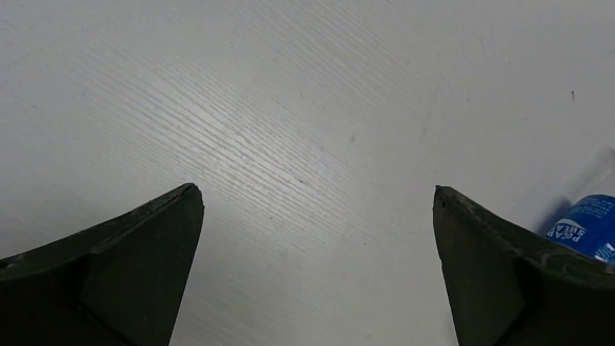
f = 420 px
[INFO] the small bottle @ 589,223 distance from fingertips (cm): 29.7
